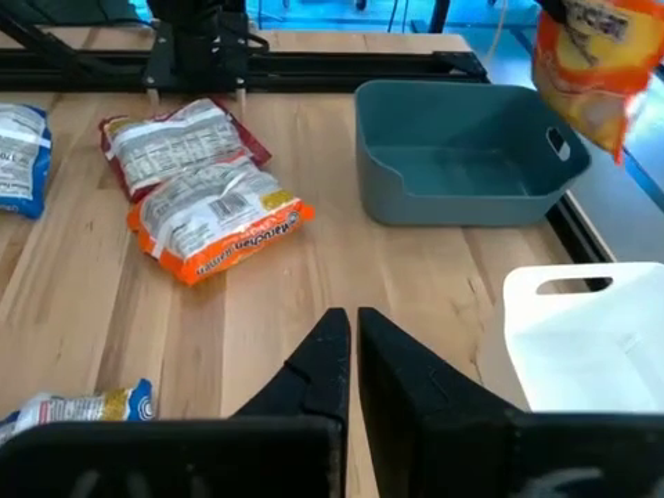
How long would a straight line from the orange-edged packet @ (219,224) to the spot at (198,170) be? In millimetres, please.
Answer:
approx. 79 mm
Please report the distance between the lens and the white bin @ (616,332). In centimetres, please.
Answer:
approx. 35.8 cm
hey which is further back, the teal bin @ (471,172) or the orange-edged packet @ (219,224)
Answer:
the teal bin
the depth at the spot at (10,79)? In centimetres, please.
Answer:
approx. 52.0 cm
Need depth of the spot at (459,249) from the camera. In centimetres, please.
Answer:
approx. 42.2 cm
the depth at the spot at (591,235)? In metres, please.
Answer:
approx. 0.424 m
